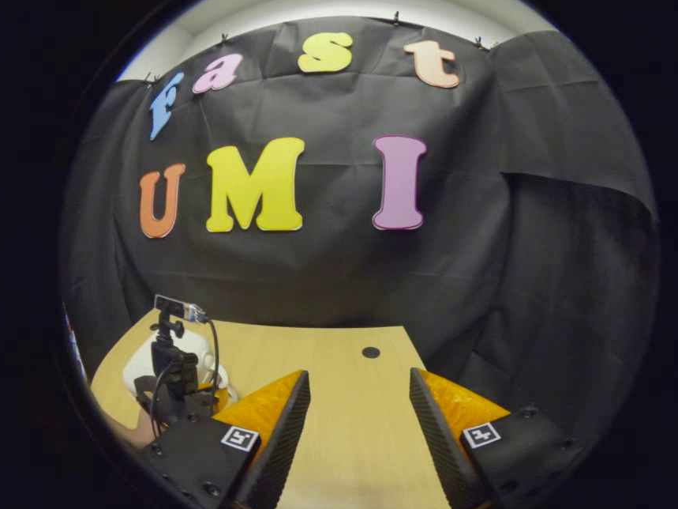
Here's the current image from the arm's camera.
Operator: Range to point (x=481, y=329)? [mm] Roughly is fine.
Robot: 914 millimeters.
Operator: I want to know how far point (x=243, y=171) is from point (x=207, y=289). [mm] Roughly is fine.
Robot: 495 millimeters.
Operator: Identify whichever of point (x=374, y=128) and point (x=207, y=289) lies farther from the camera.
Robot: Point (x=207, y=289).
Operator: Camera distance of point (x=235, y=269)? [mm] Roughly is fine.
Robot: 860 millimeters.
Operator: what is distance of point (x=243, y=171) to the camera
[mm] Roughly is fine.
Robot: 787 millimeters.
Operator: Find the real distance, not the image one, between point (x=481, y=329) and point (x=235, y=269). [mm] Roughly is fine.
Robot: 993 millimeters.
